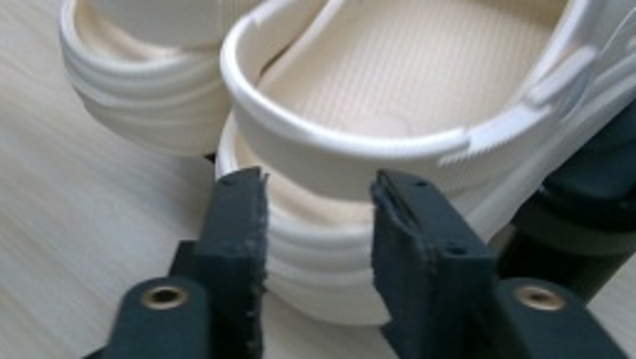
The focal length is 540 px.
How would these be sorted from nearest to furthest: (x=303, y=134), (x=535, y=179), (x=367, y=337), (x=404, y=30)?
(x=303, y=134) < (x=535, y=179) < (x=404, y=30) < (x=367, y=337)

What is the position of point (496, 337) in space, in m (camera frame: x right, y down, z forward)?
(0.022, 0.020, 0.069)

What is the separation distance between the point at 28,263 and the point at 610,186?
0.270m

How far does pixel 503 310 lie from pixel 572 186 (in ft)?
0.532

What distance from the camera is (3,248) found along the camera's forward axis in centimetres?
27.0

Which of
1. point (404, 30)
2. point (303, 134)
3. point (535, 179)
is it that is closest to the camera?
point (303, 134)

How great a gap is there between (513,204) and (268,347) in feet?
0.439

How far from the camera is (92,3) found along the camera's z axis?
18.6 cm

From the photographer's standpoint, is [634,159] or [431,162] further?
[634,159]

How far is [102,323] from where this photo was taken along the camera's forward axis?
25.1 centimetres

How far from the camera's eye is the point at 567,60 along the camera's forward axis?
6.44 inches

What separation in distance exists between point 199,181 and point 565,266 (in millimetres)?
204

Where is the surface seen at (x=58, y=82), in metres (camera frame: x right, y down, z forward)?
(-0.190, -0.071, 0.378)

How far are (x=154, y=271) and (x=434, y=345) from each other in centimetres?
22.7

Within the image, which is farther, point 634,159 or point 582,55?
point 634,159

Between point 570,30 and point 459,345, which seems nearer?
point 459,345

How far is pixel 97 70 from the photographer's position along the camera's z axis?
184 millimetres

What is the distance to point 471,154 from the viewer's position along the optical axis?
0.505ft

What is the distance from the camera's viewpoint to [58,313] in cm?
25.0

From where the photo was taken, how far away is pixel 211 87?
19.4cm

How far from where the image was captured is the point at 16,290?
0.255 m

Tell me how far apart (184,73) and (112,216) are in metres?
0.146

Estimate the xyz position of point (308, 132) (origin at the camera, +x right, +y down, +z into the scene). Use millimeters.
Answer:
(-3, -13, 151)
